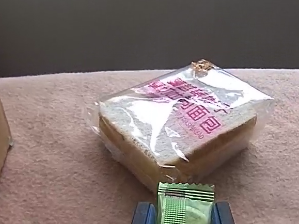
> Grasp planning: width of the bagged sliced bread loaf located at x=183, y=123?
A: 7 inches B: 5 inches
B
